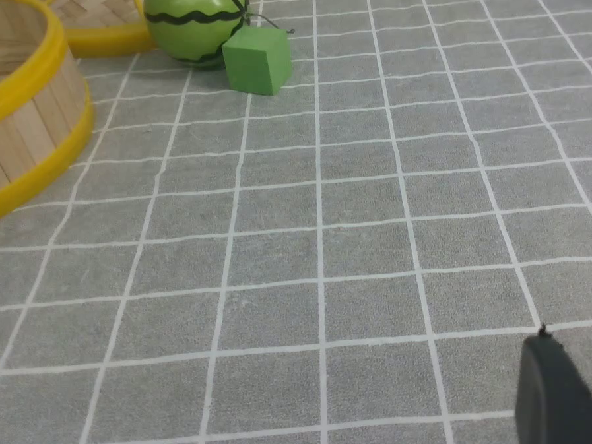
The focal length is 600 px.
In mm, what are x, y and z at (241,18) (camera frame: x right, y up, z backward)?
(-39, 146, -439)

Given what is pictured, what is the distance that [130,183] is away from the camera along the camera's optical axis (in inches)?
14.82

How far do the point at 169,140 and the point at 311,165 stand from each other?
103 mm

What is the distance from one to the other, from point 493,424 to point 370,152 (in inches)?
7.53

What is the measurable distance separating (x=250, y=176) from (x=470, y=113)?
15.3 centimetres

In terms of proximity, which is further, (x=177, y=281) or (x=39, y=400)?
(x=177, y=281)

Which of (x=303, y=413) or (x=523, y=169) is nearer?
(x=303, y=413)

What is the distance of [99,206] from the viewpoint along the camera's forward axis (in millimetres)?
364

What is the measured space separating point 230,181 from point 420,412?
0.19 meters

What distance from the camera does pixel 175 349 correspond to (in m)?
0.28

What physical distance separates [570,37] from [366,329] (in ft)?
1.05

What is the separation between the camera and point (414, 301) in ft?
0.92

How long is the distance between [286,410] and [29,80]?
245 mm

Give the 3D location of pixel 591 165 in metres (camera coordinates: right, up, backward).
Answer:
(0.172, 0.033, -0.338)

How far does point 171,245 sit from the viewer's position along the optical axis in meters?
0.33

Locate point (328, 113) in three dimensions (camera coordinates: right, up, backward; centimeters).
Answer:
(2.2, 7.5, -41.3)

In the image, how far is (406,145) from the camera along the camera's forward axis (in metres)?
0.37

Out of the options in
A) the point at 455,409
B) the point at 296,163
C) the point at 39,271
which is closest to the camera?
the point at 455,409

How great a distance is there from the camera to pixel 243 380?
0.851ft

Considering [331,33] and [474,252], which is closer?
[474,252]

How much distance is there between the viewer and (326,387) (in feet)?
0.82

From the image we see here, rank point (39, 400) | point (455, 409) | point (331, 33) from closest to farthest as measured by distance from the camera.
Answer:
point (455, 409)
point (39, 400)
point (331, 33)

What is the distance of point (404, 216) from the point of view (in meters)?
0.33
